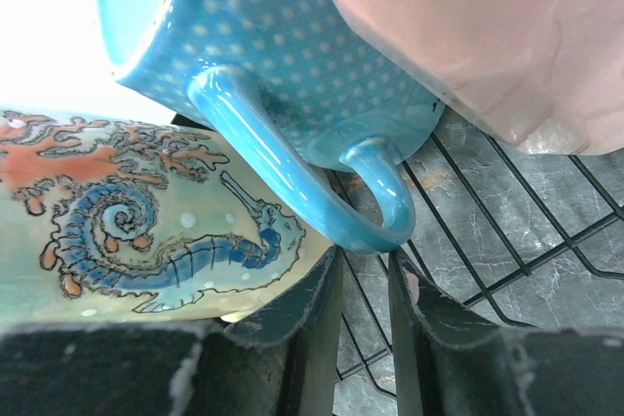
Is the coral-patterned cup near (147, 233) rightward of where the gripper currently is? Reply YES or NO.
NO

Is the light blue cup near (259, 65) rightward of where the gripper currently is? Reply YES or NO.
NO

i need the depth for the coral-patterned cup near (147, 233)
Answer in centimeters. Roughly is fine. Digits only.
12

